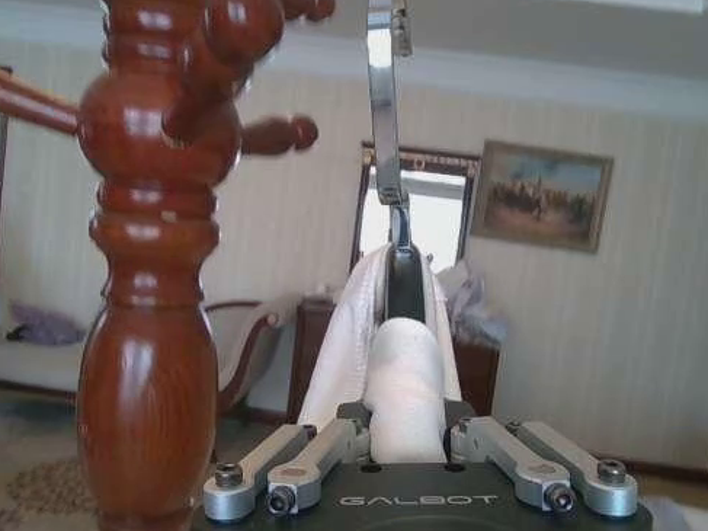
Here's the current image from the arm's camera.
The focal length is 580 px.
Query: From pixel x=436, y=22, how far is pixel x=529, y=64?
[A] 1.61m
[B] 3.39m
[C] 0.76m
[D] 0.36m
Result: [C] 0.76m
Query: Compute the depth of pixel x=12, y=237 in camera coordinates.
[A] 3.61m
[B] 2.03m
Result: [A] 3.61m
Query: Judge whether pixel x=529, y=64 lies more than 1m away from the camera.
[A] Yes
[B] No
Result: [A] Yes
